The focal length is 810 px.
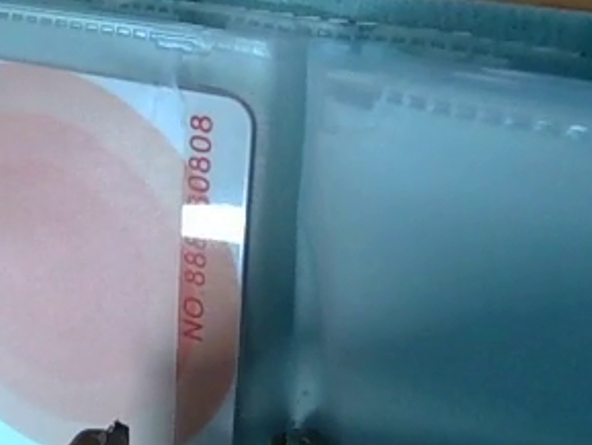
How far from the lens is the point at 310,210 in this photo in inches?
3.20

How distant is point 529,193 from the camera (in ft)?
0.227

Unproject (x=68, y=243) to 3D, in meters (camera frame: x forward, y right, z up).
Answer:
(0.095, -0.028, -0.003)

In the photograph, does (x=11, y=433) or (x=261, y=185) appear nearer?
(x=261, y=185)

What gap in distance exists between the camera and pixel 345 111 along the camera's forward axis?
0.076m

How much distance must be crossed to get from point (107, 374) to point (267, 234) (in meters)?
0.031

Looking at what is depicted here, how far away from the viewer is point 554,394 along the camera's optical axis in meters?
0.073

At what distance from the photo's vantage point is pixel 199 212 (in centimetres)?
8.5

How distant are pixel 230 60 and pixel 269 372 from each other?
34mm

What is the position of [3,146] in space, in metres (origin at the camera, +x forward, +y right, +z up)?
(0.096, -0.036, 0.009)

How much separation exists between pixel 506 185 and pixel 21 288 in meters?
0.063

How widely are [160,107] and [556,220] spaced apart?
4.0 cm

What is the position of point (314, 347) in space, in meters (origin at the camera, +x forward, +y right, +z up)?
(0.086, 0.002, -0.013)

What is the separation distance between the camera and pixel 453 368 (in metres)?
0.078

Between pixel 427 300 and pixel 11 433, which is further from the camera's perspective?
pixel 11 433

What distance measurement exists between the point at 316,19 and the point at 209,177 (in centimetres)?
2.0

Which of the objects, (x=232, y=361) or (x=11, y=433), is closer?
(x=232, y=361)

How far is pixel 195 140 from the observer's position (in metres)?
0.083

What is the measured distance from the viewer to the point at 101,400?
10.1cm

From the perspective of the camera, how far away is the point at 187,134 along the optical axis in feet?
0.273
